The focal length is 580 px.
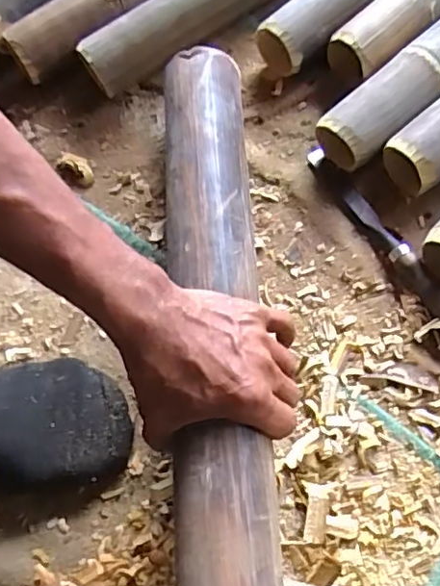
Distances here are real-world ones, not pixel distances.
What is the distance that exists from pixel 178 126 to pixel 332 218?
16.8 centimetres

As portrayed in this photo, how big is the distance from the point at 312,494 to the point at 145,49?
452mm

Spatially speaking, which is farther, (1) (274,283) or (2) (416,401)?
(1) (274,283)

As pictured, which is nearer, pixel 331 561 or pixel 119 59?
pixel 331 561

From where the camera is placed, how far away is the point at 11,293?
57.9 centimetres

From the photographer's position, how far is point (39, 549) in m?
0.49

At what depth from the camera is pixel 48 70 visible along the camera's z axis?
0.64 m

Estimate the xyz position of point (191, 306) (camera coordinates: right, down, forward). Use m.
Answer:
(-0.017, 0.011, 0.397)

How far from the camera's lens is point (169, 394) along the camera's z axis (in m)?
0.39

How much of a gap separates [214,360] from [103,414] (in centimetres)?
16.4

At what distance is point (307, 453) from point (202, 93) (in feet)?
1.10

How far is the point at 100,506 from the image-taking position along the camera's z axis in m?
0.50

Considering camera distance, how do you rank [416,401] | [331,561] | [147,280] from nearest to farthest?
[147,280], [331,561], [416,401]

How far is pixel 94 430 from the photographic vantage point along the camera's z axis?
19.73 inches

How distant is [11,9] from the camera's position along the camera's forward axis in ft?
2.06

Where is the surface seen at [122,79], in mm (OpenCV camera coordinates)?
(-92, -210, 605)

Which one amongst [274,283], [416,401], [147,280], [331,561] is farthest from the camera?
[274,283]

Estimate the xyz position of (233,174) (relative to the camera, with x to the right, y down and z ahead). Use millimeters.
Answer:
(15, -100, 511)

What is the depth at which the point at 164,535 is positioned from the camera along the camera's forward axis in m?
0.48

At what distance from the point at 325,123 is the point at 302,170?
0.192ft

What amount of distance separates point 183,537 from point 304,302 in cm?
24.6

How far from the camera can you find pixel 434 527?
0.45 m
